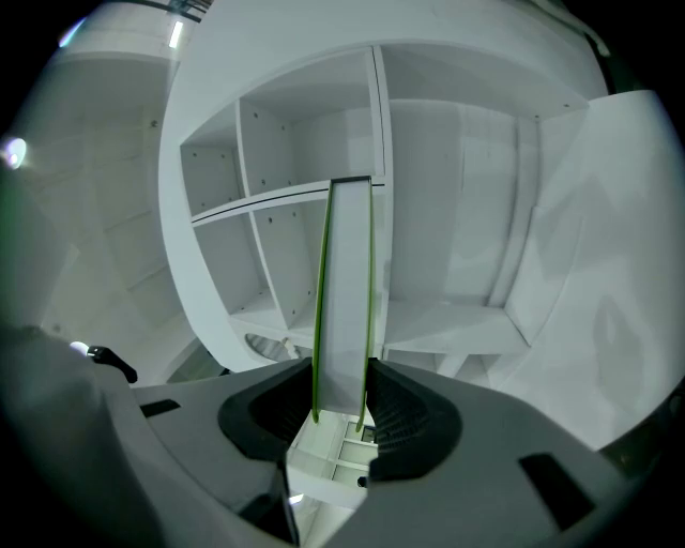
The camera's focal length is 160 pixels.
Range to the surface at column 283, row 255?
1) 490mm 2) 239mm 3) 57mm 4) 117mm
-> 1
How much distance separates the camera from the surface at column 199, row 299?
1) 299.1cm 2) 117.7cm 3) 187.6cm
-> 2
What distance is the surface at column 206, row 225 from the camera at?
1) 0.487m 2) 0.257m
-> 1
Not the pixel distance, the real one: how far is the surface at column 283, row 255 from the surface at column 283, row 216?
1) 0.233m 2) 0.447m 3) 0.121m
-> 3
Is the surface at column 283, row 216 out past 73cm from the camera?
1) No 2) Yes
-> 1
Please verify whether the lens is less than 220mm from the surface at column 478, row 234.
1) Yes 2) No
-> 2
